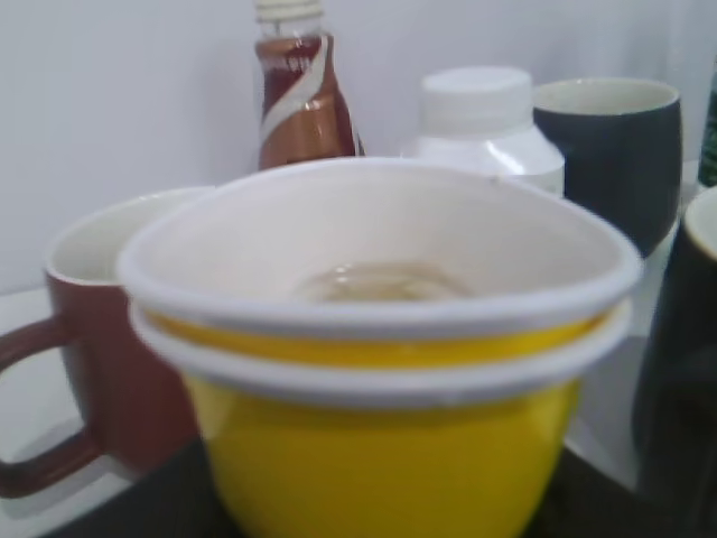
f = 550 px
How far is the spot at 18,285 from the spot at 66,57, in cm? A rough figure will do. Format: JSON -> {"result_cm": 14}
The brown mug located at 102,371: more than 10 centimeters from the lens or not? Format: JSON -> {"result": true}
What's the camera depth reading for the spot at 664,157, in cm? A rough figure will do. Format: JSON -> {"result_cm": 28}
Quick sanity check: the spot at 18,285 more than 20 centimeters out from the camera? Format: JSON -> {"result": true}
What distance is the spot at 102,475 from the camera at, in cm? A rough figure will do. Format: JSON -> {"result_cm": 21}
